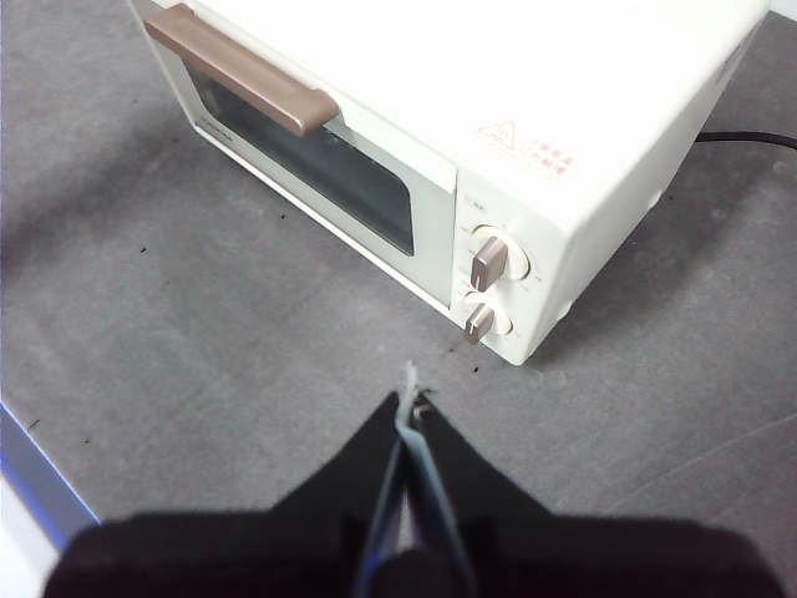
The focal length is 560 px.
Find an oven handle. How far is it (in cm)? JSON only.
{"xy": [297, 106], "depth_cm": 29.7}
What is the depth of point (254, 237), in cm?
48.9
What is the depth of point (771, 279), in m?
0.46
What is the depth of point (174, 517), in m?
0.06
